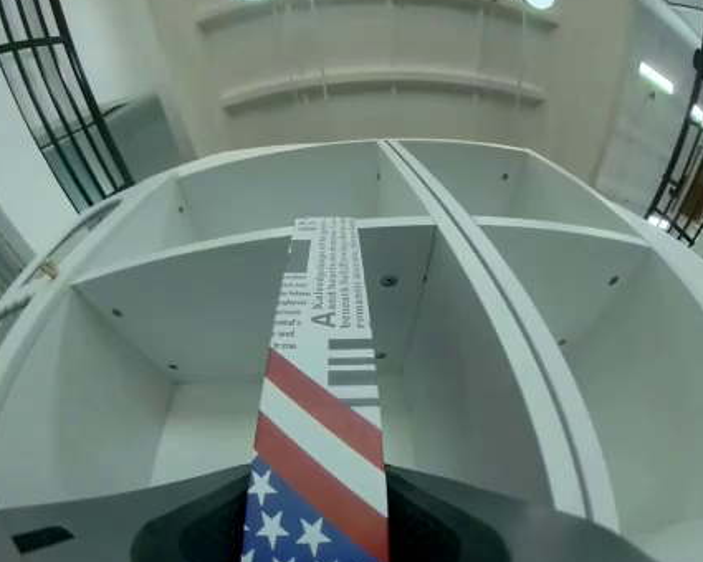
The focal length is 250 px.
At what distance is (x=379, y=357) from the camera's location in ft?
1.061

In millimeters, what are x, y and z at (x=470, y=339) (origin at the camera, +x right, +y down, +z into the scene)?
(76, 35, 148)

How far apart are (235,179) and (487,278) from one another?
1.551 ft

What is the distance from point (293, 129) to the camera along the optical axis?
153.76 inches

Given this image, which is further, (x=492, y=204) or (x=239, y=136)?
(x=239, y=136)

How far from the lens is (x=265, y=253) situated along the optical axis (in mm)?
204

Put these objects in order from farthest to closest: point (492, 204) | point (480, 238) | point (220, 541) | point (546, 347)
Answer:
point (492, 204)
point (480, 238)
point (546, 347)
point (220, 541)

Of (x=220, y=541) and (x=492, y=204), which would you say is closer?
(x=220, y=541)

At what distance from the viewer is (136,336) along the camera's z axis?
0.836 ft

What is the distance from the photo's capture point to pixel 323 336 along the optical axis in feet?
0.324

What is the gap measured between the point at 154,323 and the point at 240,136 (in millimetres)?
4660

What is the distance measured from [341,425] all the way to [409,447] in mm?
265

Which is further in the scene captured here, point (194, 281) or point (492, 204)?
point (492, 204)

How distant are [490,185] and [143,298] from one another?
2.005 feet

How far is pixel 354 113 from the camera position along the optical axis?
386.0cm

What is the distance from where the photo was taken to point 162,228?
38.0 cm

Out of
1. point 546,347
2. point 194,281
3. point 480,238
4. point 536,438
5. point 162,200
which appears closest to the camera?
point 536,438

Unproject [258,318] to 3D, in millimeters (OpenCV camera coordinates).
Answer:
(-99, 38, 253)

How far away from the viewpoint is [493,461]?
105mm

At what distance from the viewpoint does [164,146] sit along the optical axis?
9.855 feet

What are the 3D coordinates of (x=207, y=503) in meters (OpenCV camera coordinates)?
(-0.039, 0.060, 0.044)

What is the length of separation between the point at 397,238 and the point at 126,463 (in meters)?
0.423

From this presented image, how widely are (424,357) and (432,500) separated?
7.81 inches
